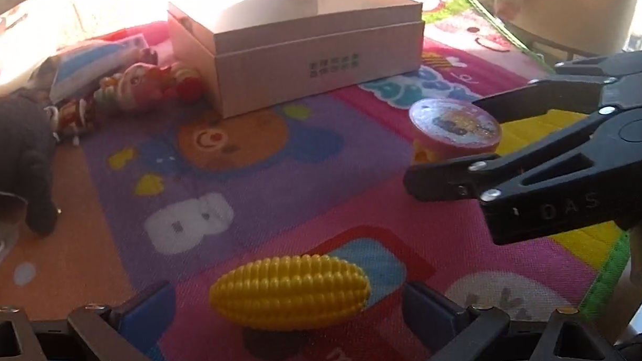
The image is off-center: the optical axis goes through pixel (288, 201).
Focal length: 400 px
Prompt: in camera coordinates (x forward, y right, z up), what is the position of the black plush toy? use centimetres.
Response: (19.4, -17.2, 1.8)

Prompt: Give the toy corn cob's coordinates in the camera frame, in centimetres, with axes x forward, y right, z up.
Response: (13.6, 0.7, -3.6)

